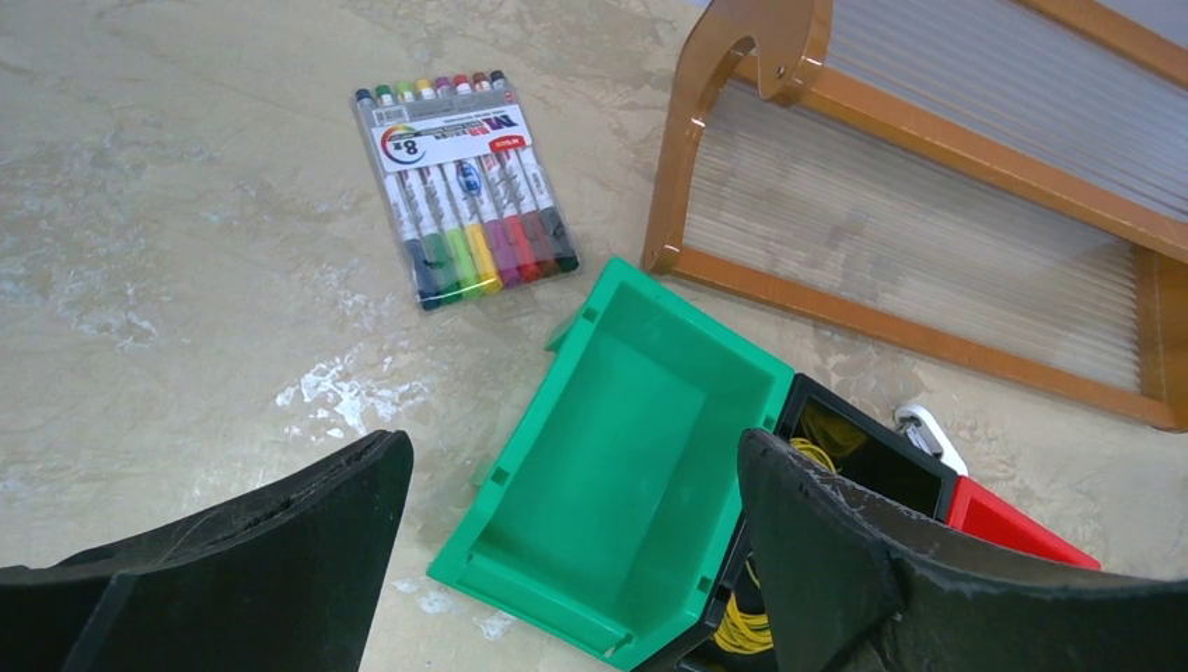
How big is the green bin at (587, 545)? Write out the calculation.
Real span ≈ 18.0 cm
Opposite edges: (546, 628), (708, 317)
Apparent span = √((708 - 546)² + (628 - 317)²) = 351 px
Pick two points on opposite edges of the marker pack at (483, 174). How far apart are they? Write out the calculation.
Real span ≈ 9.6 cm
Opposite edges: (388, 206), (535, 157)
Apparent span = √((535 - 388)² + (206 - 157)²) = 155 px
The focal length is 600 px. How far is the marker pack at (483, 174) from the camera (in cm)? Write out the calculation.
Distance = focal length × real span / apparent span = 600 × 9.6 / 155 = 37.2 cm
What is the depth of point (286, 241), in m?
0.338
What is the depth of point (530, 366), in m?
0.365
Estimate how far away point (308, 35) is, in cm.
36.6
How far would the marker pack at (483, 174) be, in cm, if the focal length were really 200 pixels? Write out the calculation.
Distance = focal length × real span / apparent span = 200 × 9.6 / 155 = 12.4 cm
